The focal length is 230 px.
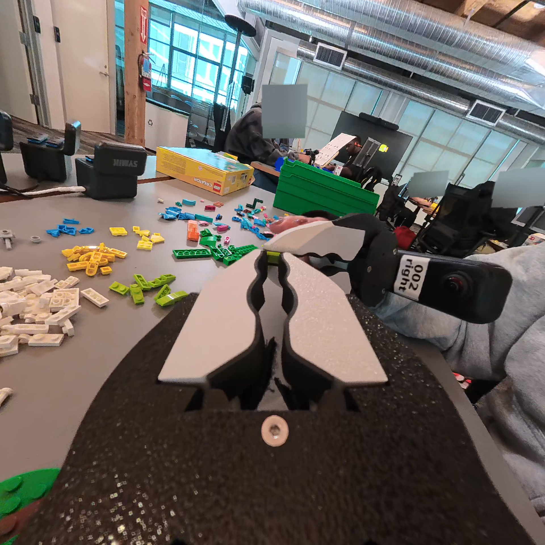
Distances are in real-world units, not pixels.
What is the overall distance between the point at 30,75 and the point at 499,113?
26.169ft

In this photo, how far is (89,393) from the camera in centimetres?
14.1

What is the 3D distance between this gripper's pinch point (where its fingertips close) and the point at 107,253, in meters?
0.212

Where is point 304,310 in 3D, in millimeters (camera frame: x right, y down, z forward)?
(12, 14, 87)

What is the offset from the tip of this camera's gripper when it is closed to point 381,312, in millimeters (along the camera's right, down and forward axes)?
(139, 61, 150)

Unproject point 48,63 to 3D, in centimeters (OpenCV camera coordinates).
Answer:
(-293.4, -273.4, 299.4)

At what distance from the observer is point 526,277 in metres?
0.263

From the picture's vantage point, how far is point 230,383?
0.220 feet

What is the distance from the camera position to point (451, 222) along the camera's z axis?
2.368m

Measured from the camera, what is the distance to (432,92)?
4.749 metres

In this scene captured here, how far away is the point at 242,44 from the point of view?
4984 mm

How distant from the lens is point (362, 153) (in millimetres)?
2662

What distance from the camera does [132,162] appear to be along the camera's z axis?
35.7 cm

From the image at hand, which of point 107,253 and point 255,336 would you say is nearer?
point 255,336

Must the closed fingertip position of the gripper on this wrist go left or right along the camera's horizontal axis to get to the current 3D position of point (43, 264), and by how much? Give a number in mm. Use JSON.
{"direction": "left", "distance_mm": 216}

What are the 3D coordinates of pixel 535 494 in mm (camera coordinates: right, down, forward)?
(207, 174, 180)

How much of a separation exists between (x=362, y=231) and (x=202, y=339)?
160 millimetres

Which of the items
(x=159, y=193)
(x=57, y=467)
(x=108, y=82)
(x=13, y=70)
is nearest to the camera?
(x=57, y=467)

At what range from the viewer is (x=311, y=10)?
383.9cm

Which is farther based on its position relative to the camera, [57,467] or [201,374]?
[57,467]

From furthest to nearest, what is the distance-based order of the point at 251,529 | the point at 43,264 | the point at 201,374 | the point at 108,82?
the point at 108,82 → the point at 43,264 → the point at 201,374 → the point at 251,529

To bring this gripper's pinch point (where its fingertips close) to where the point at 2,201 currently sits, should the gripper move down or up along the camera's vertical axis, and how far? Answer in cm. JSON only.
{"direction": "up", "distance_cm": 7.7}

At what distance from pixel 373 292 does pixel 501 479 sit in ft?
0.554

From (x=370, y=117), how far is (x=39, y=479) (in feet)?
20.648

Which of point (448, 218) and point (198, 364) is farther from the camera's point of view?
point (448, 218)

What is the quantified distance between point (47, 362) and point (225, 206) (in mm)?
443

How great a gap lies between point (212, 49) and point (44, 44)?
305.3cm
